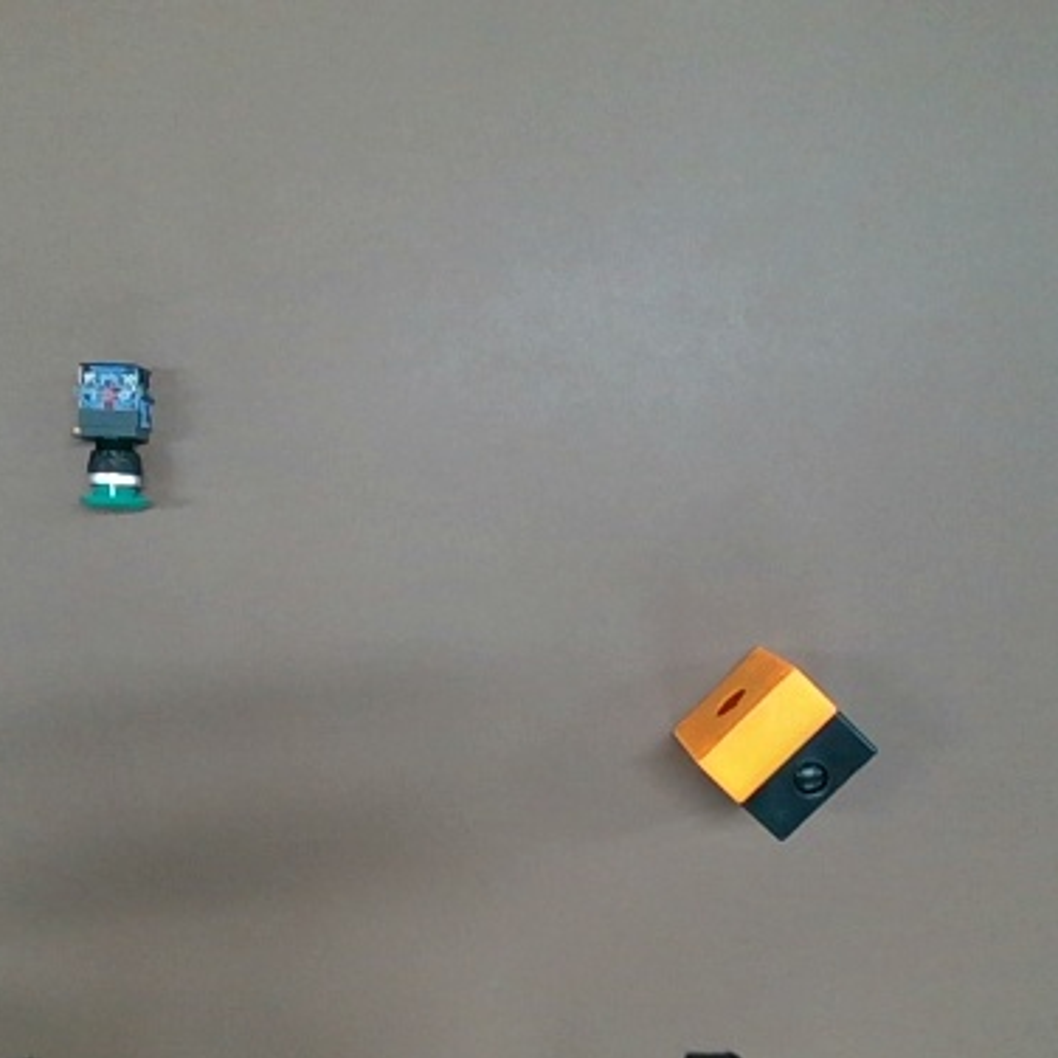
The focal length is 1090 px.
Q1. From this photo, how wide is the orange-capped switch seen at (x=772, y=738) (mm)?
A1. 87 millimetres

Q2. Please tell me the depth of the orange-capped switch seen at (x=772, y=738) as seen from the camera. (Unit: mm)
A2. 572 millimetres

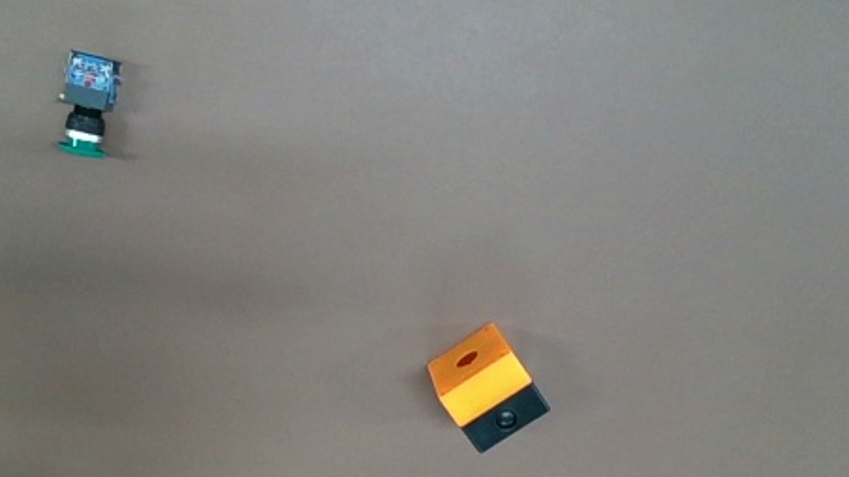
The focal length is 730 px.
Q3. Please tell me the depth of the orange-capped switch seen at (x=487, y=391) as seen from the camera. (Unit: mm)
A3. 601 millimetres

